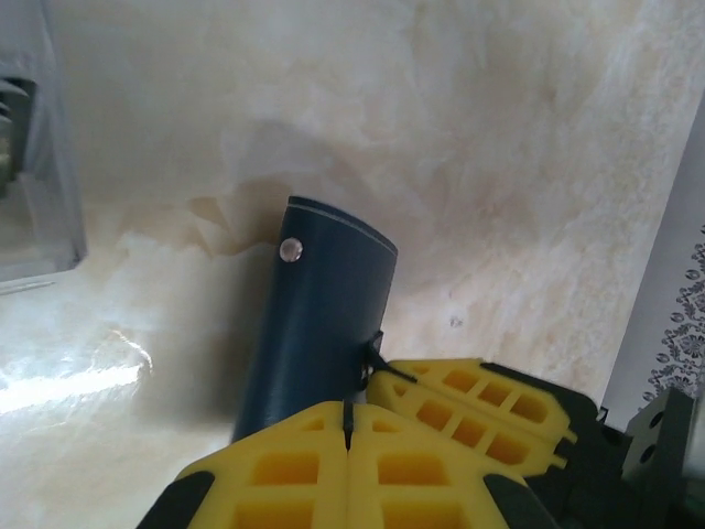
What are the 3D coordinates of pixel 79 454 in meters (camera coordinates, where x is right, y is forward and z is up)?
(-0.083, 0.134, -0.058)

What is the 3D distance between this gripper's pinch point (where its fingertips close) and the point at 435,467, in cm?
2.8

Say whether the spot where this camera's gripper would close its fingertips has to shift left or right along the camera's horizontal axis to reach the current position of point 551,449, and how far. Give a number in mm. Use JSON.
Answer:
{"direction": "right", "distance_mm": 57}

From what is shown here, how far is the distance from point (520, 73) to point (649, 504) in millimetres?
214

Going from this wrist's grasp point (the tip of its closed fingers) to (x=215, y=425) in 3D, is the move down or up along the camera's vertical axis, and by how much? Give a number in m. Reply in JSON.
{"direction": "down", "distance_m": 0.026}

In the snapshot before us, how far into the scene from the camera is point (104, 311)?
12.7cm

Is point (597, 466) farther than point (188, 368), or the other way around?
point (188, 368)

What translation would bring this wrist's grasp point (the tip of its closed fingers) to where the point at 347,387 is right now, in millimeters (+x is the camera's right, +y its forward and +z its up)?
(0, 58, -8)

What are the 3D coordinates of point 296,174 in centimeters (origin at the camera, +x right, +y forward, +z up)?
(-1.8, 15.9, 3.4)

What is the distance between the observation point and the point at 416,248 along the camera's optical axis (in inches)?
8.64

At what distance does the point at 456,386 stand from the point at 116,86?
0.460ft

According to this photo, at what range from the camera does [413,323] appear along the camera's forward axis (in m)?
0.236

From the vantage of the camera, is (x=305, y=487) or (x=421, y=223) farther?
(x=421, y=223)

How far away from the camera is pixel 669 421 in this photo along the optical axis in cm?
12.9

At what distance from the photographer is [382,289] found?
0.533 ft

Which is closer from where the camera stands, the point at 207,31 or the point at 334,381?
the point at 207,31

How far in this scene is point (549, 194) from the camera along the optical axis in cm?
30.4

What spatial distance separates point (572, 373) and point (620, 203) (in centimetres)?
18.5

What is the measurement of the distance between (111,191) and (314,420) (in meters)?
0.086

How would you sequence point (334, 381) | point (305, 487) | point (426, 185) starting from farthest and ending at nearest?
point (426, 185) → point (334, 381) → point (305, 487)

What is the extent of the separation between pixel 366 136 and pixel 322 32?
0.138 ft

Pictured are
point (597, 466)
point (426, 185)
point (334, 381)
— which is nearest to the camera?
point (597, 466)

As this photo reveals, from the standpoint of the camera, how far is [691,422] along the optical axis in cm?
12.9

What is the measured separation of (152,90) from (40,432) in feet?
0.338

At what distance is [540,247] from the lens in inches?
12.54

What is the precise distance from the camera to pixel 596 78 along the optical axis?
305mm

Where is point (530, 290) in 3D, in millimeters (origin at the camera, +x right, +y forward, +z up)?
(141, 330, -17)
